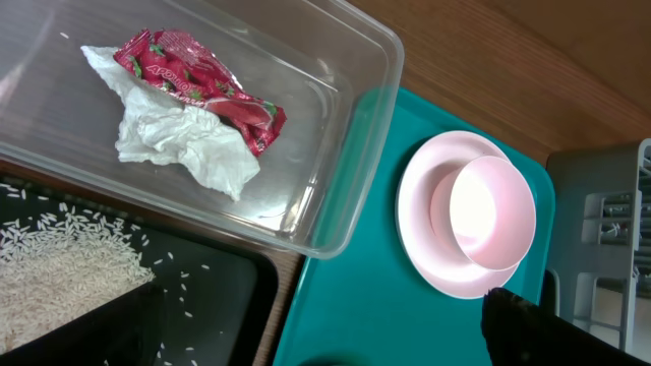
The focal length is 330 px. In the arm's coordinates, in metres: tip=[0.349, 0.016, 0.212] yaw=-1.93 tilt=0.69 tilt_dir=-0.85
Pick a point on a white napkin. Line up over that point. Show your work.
White napkin: pixel (173, 132)
Going straight down, the gripper lands at: (235, 253)
Gap right in the image ≈ -0.056 m
Gap up in the image ≈ 0.095 m
Image right, in the arm's axes = (cos(yaw), sin(yaw)) = (cos(-1.93), sin(-1.93)) = (-0.352, -0.936)
Image up, in the arm's axes = (-sin(yaw), cos(yaw)) = (0.936, -0.352)
Move = gap right × image right + gap up × image up = -0.056 × (-0.352, -0.936) + 0.095 × (0.936, -0.352) = (0.109, 0.019) m
Goal = tip + move = (0.349, 0.016) + (0.109, 0.019) = (0.458, 0.035) m
Length of the move = √(0.109² + 0.019²) = 0.111 m
Lined up already (within 0.02 m)? 0.111 ≥ 0.02, so no
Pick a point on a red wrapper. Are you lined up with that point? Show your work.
Red wrapper: pixel (161, 56)
Going straight down, the gripper lands at: (235, 253)
Gap right in the image ≈ -0.067 m
Gap up in the image ≈ 0.151 m
Image right, in the arm's axes = (cos(yaw), sin(yaw)) = (cos(-1.93), sin(-1.93)) = (-0.352, -0.936)
Image up, in the arm's axes = (-sin(yaw), cos(yaw)) = (0.936, -0.352)
Move = gap right × image right + gap up × image up = -0.067 × (-0.352, -0.936) + 0.151 × (0.936, -0.352) = (0.165, 0.010) m
Goal = tip + move = (0.349, 0.016) + (0.165, 0.010) = (0.514, 0.026) m
Length of the move = √(0.165² + 0.010²) = 0.165 m
Lined up (within 0.02 m)? 0.165 ≥ 0.02, so no
